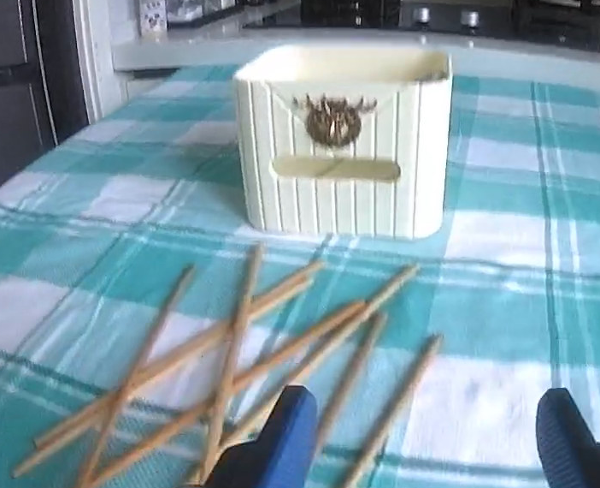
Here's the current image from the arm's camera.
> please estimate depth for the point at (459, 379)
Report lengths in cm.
28.1 centimetres
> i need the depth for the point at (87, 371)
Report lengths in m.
0.312 metres
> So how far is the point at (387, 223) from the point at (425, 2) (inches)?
40.2 inches
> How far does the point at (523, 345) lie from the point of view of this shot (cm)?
29.6 centimetres
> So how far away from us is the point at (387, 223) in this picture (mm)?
402 millimetres
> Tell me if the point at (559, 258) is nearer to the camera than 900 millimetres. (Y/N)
Y
